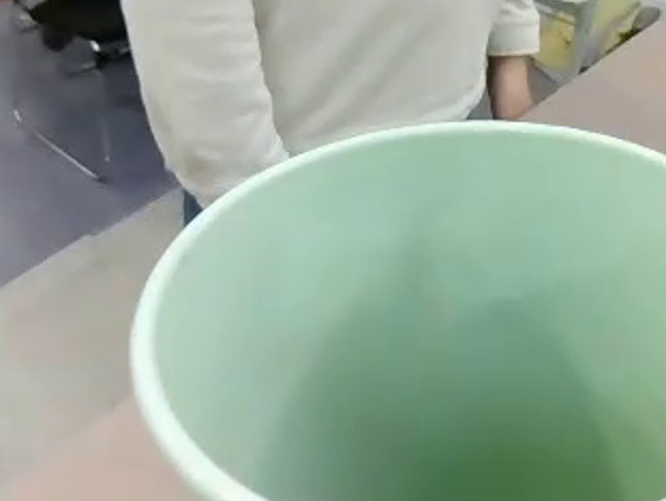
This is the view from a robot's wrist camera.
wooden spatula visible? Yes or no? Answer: No
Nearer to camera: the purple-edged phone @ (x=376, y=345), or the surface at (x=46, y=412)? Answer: Not found
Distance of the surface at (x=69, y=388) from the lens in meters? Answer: 1.63 m
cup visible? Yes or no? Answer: Yes
